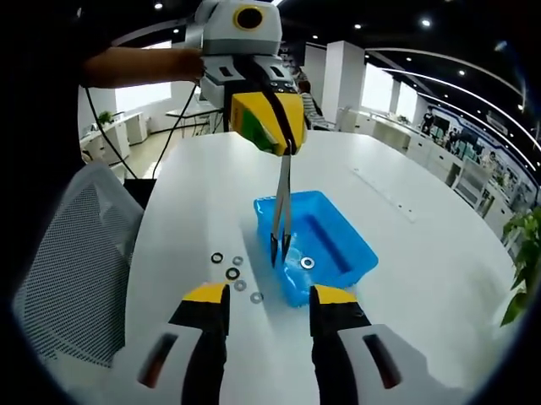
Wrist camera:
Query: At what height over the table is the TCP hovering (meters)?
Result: about 0.090 meters
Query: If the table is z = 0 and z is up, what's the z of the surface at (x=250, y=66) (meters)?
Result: about 0.239 meters
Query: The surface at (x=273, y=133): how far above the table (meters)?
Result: about 0.190 meters
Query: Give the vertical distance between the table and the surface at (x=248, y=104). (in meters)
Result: about 0.206 meters
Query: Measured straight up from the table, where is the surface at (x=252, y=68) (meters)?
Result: about 0.237 meters
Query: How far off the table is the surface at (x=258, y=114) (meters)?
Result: about 0.200 meters
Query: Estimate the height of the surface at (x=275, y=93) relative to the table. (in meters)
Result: about 0.212 meters
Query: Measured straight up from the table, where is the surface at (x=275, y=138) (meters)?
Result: about 0.188 meters
